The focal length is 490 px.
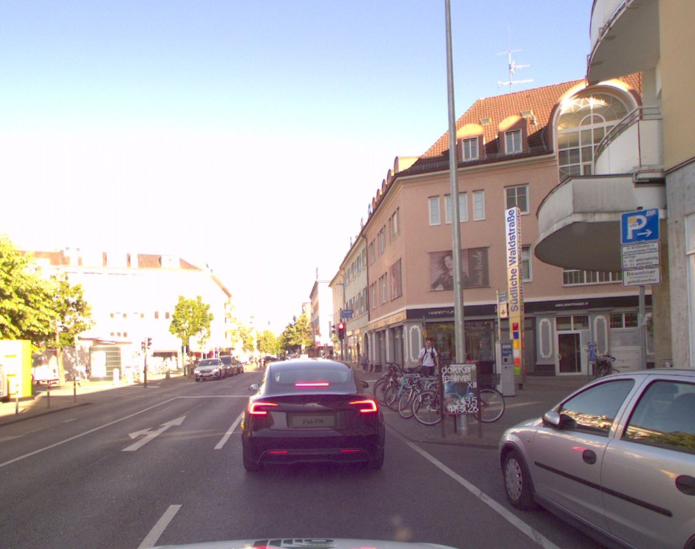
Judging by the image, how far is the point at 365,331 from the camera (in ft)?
139

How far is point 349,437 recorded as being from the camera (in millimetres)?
5611

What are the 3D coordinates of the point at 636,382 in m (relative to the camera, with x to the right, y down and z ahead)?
(1.90, 0.73, 3.49)

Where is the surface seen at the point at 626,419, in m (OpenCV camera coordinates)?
(1.86, 0.98, 3.48)

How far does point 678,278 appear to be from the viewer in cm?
921

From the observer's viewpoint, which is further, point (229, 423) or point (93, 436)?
point (229, 423)

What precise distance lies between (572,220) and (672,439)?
6.77 m

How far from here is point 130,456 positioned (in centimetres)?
692

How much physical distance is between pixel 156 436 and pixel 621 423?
802 cm

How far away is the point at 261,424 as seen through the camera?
18.2 feet

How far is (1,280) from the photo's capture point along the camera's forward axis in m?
18.6

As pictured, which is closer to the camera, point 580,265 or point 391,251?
point 580,265

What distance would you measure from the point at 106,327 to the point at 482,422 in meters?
77.0

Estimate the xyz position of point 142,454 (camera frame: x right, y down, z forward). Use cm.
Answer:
(-327, 279, 717)

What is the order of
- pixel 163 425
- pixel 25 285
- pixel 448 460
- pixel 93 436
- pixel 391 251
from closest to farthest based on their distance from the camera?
pixel 448 460 → pixel 93 436 → pixel 163 425 → pixel 25 285 → pixel 391 251

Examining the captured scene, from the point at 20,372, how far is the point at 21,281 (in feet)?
12.0

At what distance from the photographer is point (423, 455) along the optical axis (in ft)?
23.2

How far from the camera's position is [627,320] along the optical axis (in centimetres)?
2558

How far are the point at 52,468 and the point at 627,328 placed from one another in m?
26.0

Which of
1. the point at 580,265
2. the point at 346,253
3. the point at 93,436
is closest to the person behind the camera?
the point at 93,436

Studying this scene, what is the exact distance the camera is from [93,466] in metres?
6.22

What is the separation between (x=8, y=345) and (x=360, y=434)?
18098mm

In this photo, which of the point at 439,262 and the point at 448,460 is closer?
the point at 448,460
